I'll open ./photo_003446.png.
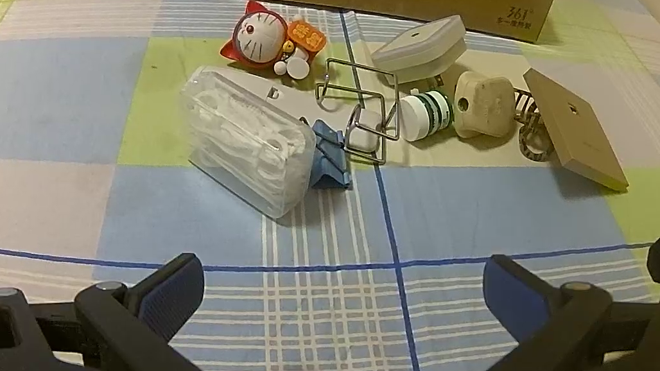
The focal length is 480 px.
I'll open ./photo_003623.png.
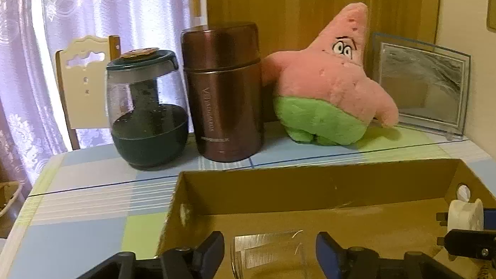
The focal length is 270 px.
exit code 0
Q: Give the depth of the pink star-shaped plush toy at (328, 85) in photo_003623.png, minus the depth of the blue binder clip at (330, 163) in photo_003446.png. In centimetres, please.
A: 5.0 cm
